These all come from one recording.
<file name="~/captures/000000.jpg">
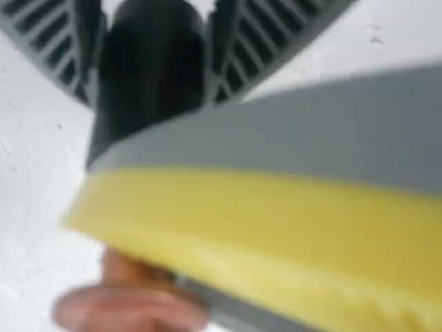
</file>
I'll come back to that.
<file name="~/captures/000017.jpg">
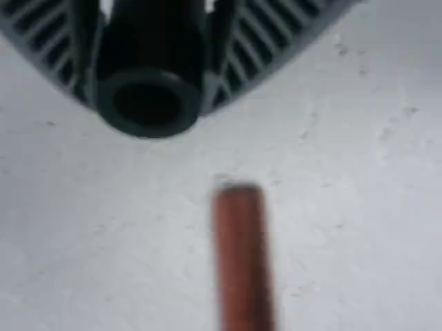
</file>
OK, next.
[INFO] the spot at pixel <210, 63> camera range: 0.082 meters.
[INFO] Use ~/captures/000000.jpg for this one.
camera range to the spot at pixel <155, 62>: 0.082 meters.
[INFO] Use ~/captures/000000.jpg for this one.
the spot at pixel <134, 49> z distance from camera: 0.083 meters.
